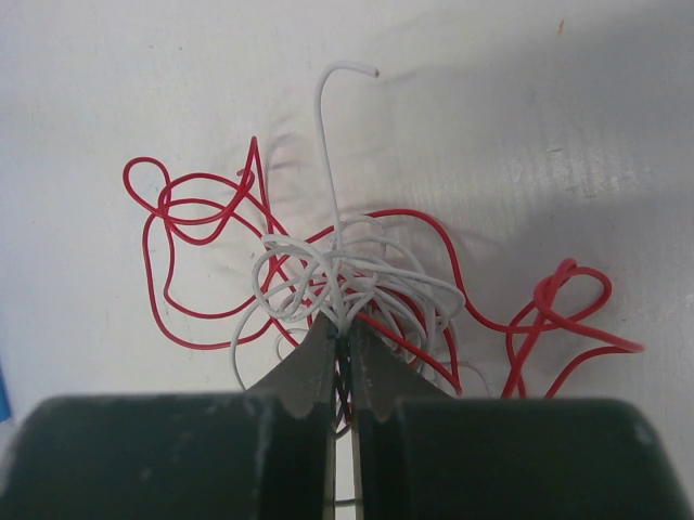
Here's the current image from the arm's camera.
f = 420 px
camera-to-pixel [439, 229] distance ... 13.6 cm
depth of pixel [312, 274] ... 15.0 cm
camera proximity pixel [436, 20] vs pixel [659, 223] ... pixel [659, 223]
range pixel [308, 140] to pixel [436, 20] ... 6.1 cm
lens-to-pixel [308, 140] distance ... 16.3 cm
